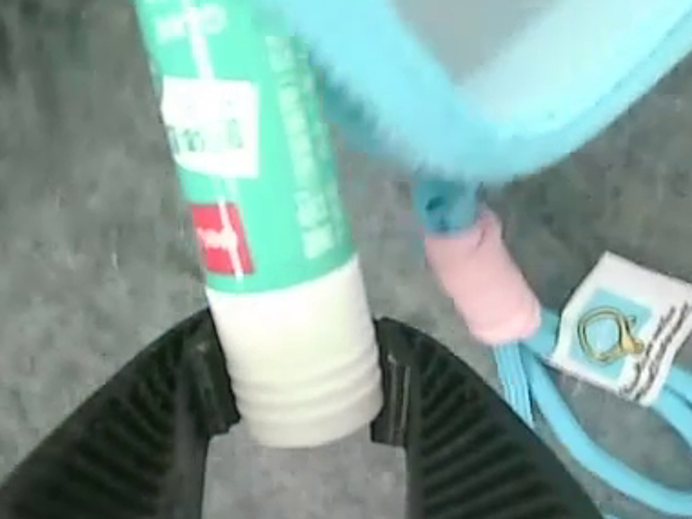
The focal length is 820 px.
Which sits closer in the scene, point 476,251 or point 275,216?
point 275,216

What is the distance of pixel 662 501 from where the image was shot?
0.667ft

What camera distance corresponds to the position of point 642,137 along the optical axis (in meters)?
0.165

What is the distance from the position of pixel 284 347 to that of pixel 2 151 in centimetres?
9.3

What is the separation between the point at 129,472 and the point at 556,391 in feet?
0.403

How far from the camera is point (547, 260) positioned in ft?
0.586

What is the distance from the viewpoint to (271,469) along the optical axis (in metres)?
0.207

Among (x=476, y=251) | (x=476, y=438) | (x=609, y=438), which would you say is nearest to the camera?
(x=476, y=438)

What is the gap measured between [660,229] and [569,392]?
0.149 feet

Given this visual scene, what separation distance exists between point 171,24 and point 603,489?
0.166m

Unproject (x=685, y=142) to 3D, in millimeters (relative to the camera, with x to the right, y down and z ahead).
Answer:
(69, -24, 166)

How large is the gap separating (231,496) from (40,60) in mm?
116

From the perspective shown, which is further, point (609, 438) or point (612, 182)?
point (609, 438)

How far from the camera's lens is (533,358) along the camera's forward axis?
188 millimetres

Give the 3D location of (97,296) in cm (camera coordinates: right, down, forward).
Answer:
(-5.6, 0.8, 18.5)

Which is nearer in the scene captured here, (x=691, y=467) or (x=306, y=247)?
(x=306, y=247)

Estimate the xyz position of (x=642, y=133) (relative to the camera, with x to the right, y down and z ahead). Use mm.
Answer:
(60, -26, 165)

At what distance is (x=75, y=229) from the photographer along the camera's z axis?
0.177 m

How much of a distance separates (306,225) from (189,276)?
84mm

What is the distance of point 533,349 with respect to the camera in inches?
7.36

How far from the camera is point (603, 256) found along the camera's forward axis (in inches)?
6.94

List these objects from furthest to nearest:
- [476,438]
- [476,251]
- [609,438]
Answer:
[609,438] → [476,251] → [476,438]

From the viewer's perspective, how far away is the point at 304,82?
10.0 cm
